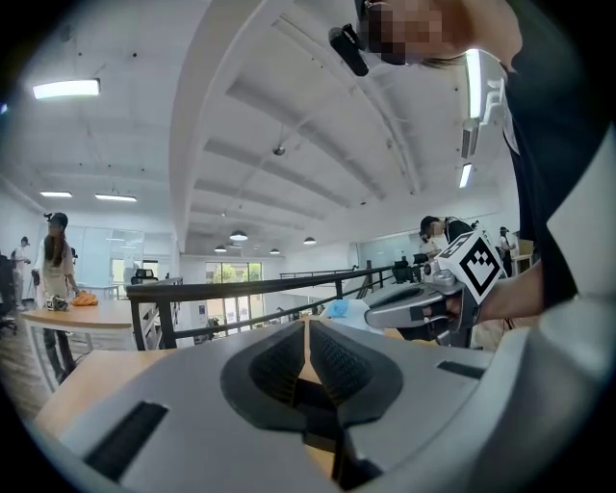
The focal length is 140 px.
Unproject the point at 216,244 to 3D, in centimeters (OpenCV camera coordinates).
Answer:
(-440.5, -10.3, 645.8)

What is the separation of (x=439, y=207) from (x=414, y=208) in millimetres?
903

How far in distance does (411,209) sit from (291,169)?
4481mm

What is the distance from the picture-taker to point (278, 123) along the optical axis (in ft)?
7.629

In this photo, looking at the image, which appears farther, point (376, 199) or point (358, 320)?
point (376, 199)

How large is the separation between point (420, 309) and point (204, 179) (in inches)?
198.02

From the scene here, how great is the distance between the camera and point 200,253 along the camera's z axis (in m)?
6.007

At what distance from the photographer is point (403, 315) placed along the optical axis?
140 mm

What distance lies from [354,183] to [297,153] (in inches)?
96.06

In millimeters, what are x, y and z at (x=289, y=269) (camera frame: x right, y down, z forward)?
(-846, 1148, 7165)

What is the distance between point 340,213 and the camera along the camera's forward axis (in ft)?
21.763

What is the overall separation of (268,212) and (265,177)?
2214mm

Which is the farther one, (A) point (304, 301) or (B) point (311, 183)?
(A) point (304, 301)

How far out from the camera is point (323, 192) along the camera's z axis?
5.104 meters

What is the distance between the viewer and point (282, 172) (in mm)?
3853

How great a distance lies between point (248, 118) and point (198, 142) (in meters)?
1.201

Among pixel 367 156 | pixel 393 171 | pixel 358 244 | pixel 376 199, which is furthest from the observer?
pixel 358 244

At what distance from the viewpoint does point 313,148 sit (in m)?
3.097

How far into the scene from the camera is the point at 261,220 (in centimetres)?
633.6

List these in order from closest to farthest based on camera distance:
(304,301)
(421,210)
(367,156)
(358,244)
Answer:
(367,156), (421,210), (358,244), (304,301)

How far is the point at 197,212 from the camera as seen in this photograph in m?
4.618

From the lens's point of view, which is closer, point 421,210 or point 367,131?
point 367,131

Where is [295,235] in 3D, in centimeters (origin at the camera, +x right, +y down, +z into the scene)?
(-59.5, -57.5, 768.6)
